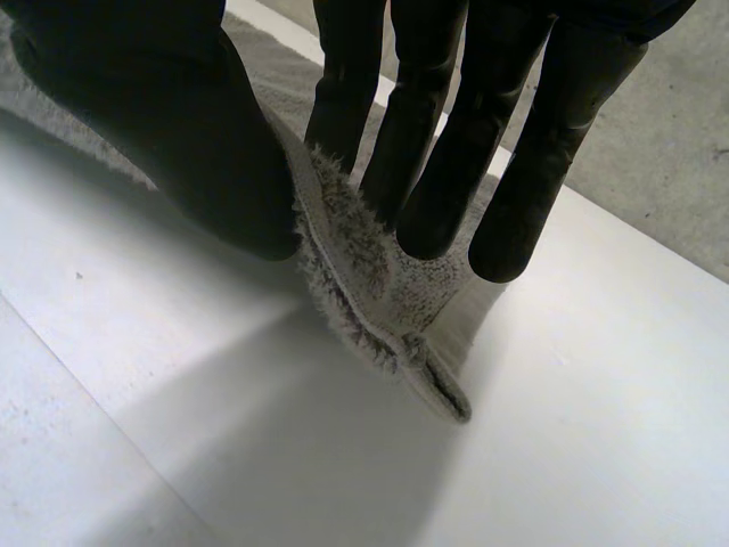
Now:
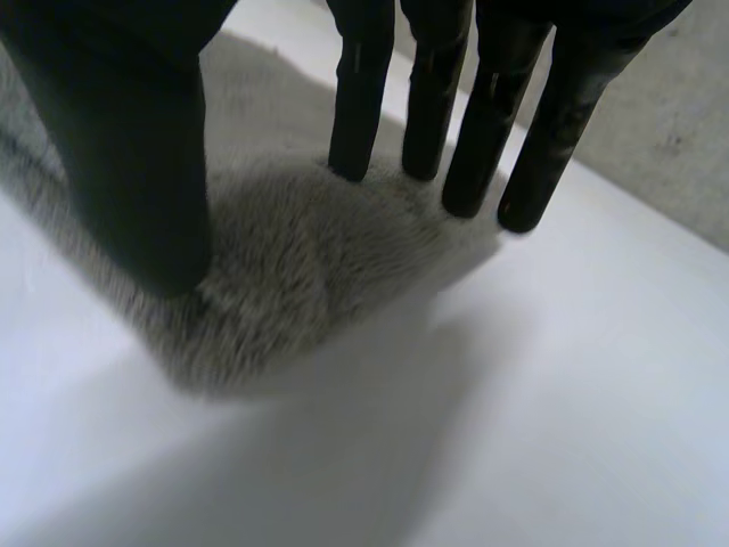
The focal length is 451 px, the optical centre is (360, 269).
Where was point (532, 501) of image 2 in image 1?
[212, 453]
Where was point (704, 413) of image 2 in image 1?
[485, 346]
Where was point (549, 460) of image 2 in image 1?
[257, 409]
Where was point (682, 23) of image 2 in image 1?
out of view
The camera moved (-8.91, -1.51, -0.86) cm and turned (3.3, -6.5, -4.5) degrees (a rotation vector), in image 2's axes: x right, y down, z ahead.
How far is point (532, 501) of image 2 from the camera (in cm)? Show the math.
Match in image 1: (212, 453)
Lens distortion: small
Without the rotation = (212, 453) rotated by (-3.3, 6.5, 4.5) degrees = (249, 467)
Parallax in x = 249 − 532 = -283 px
Pixels from centre = 249 − 360 = -111 px
Depth = (focal length × move right − pixels from centre × move ahead) ÷ parallax = (451 × (-8.91) − (-111) × (-0.86)) ÷ (-283) = (-4018.41 − 95.46) ÷ (-283) = -4113.87 ÷ (-283) = 14.5 cm
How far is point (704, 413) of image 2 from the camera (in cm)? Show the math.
Match in image 1: (485, 346)
Lens distortion: small
Without the rotation = (485, 346) rotated by (-3.3, 6.5, 4.5) degrees = (536, 389)
Parallax in x = 536 − 704 = -168 px
Pixels from centre = 536 − 360 = 176 px
Depth = (focal length × move right − pixels from centre × move ahead) ÷ parallax = (451 × (-8.91) − 176 × (-0.86)) ÷ (-168) = (-4018.41 − (-151.36)) ÷ (-168) = -3867.05 ÷ (-168) = 23.0 cm
